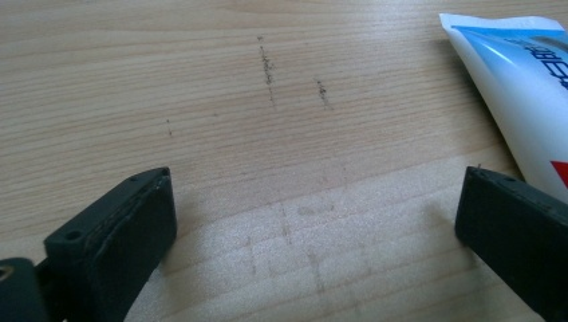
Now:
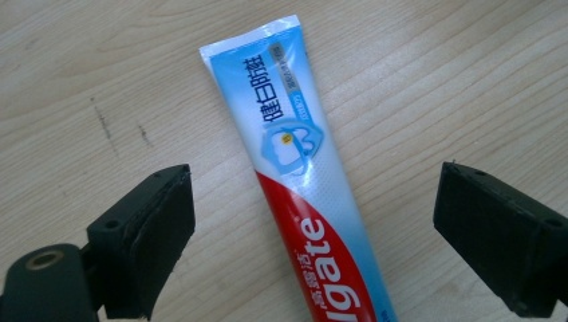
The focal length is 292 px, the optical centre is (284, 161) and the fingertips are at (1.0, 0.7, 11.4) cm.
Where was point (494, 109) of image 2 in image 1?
out of view
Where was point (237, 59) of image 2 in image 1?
[495, 36]
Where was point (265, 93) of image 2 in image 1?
[560, 69]
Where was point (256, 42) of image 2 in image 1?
[512, 30]
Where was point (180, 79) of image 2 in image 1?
[387, 49]
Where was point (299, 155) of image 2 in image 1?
out of view
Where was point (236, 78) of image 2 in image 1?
[507, 47]
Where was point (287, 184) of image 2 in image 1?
out of view
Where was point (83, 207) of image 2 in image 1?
[193, 159]
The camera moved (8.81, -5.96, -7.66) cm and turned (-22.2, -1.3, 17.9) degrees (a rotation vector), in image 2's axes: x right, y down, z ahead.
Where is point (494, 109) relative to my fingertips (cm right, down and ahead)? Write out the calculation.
Same point in image 1: out of view, so can't triangulate
Depth ~ 15.7 cm
Right of the camera ~ 11.5 cm
Down from the camera ~ -2.8 cm
Offset = (right, down, depth) - fingertips = (11.5, -2.8, 15.7) - (1.0, 0.7, 11.4) = (10.5, -3.5, 4.3) cm
Between the fingers? no
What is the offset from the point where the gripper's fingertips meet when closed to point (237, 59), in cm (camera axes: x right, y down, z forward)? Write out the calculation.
Same point in image 1: (495, 36)
Lens distortion: small
Without the rotation = (495, 36) rotated by (22.2, 1.3, -17.9) degrees = (498, -236)
Disparity in y = -236 - 59 = -295 px
Pixels from centre = -236 - 161 = -397 px
Depth = (focal length * move down - pixels from centre * move ahead) / disparity = (292 * (-5.96) - (-397) * (-7.66)) / (-295) = (-1740.32 - 3041.02) / (-295) = -4781.34 / (-295) = 16.2 cm
Right of the camera = (x - centre x) * depth / focal length = (237 - 284) * 16.2 / 292 = -2.6 cm
Down from the camera = (y - centre y) * depth / focal length = (59 - 161) * 16.2 / 292 = -5.7 cm
Offset = (right, down, depth) - fingertips = (-2.6, -5.7, 16.2) - (1.0, 0.7, 11.4) = (-3.6, -6.4, 4.8) cm
Between the fingers? no
